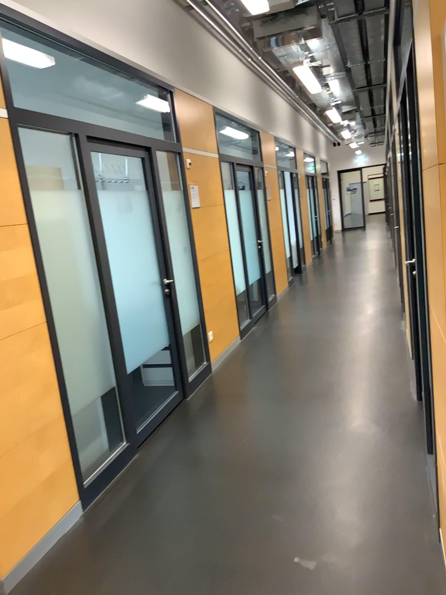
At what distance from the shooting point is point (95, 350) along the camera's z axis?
10.1ft

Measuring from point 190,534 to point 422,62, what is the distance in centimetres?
220

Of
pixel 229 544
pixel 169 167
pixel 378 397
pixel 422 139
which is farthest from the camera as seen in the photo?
pixel 169 167

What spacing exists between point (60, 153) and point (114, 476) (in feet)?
6.37

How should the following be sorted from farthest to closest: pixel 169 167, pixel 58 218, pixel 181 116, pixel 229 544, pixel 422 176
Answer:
pixel 181 116
pixel 169 167
pixel 58 218
pixel 229 544
pixel 422 176

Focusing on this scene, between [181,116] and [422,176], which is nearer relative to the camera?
[422,176]

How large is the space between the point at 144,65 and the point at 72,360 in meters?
2.34

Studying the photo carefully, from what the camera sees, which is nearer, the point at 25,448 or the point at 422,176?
the point at 422,176

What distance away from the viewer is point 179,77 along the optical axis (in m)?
4.48

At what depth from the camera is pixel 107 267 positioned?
122 inches

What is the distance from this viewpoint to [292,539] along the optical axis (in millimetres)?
2268

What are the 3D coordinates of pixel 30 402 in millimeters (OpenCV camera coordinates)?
(-917, 531, 2369)

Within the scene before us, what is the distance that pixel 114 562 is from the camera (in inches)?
88.7

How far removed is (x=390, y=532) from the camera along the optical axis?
7.32ft

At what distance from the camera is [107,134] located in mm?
3188

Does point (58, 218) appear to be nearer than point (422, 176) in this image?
No

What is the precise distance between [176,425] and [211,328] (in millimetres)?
1365

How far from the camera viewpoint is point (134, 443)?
3.32m

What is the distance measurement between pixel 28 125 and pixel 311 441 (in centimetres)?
246

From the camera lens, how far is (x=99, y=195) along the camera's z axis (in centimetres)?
312

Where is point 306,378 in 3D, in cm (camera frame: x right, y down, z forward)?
(73, 75, 425)

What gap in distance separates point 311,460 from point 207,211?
266 centimetres

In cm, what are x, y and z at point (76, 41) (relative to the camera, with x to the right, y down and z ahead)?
(-86, -148, 294)
